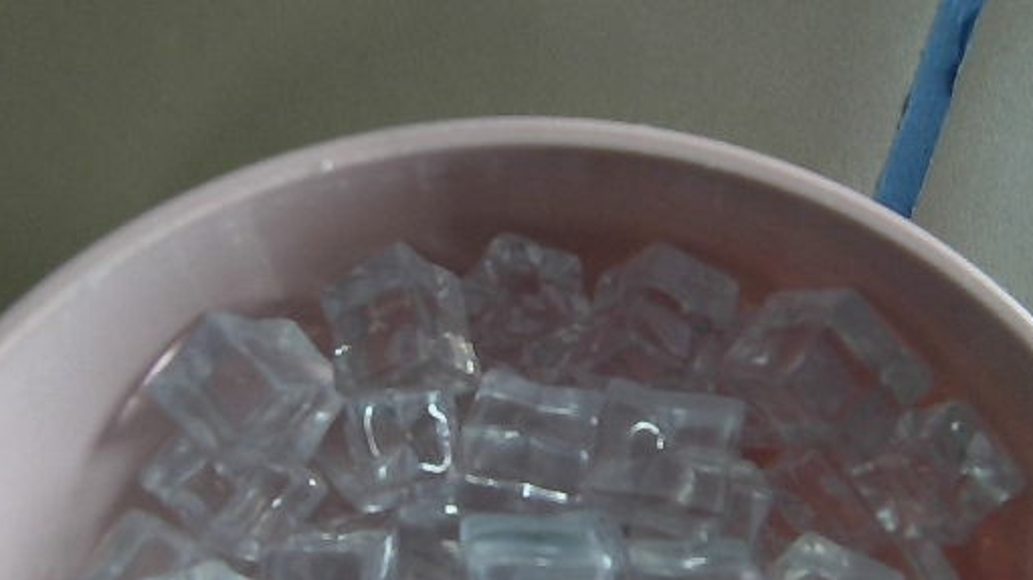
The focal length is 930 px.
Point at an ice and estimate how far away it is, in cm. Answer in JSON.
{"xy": [395, 314], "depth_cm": 17.0}
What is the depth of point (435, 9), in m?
0.212
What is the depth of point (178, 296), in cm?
14.1
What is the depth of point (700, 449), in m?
0.167
